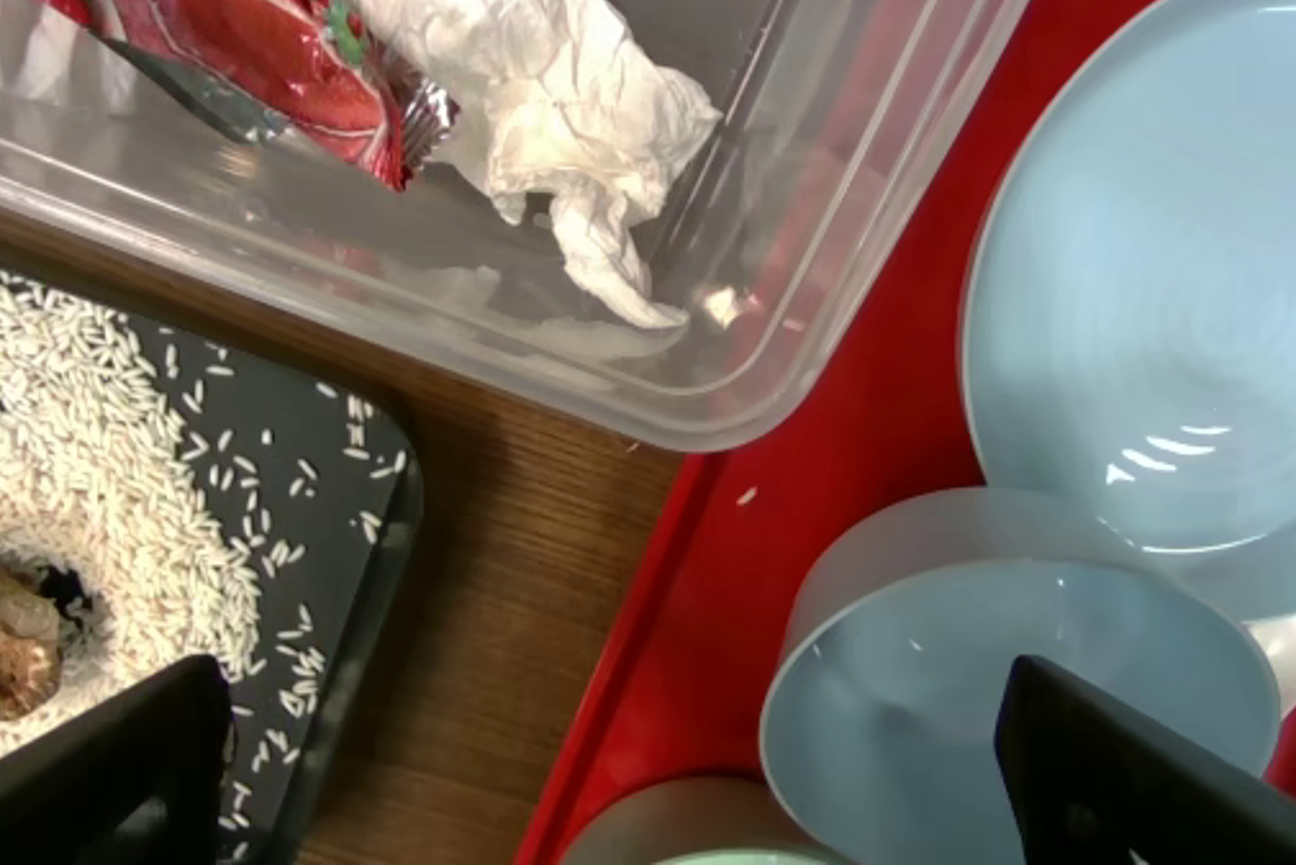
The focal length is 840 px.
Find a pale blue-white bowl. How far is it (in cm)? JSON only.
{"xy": [1040, 596], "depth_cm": 24.8}
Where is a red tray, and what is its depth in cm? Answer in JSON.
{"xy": [868, 450], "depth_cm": 24.3}
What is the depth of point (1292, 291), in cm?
24.0
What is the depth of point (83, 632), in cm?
23.3
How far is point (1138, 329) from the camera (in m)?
0.239
